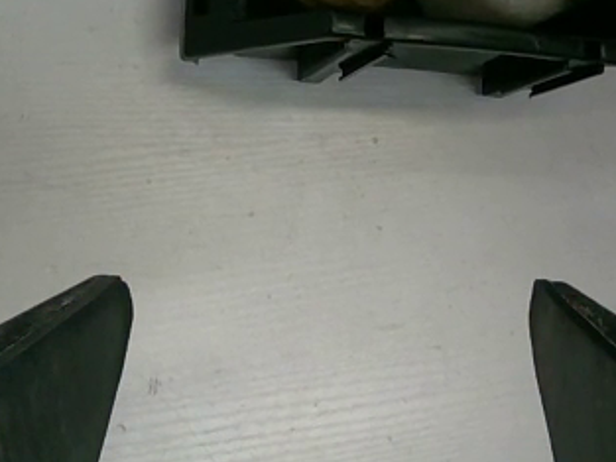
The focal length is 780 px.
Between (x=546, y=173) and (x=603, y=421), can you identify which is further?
(x=546, y=173)

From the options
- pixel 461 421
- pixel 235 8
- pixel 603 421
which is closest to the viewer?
pixel 603 421

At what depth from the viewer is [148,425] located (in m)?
0.307

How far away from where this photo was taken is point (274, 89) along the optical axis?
32.7 cm

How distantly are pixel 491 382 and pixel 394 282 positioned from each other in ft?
0.220

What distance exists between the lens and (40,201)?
0.299 meters

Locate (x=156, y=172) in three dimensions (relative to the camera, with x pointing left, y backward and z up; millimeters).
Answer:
(60, -312, 24)

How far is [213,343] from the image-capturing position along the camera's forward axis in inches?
12.45

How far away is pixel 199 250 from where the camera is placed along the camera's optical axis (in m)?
0.316

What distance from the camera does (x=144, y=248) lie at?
0.309 metres

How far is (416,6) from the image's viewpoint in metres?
0.340

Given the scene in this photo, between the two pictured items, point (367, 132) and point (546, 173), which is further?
point (546, 173)

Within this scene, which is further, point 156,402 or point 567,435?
point 156,402

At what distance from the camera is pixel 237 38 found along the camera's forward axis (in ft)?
0.892

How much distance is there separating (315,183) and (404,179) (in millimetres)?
41

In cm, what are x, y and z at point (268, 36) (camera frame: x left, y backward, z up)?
(1.3, -26.4, 6.7)

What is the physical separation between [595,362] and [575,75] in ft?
0.726

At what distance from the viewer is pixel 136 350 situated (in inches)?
12.09

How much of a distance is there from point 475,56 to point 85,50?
15.4cm

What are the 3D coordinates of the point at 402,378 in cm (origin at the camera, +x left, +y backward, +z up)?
(-4.2, -34.0, -6.5)

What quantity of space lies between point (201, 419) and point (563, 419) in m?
0.211

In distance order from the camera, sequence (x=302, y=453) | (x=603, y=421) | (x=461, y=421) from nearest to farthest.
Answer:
(x=603, y=421)
(x=302, y=453)
(x=461, y=421)

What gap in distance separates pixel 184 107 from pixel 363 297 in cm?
11.0
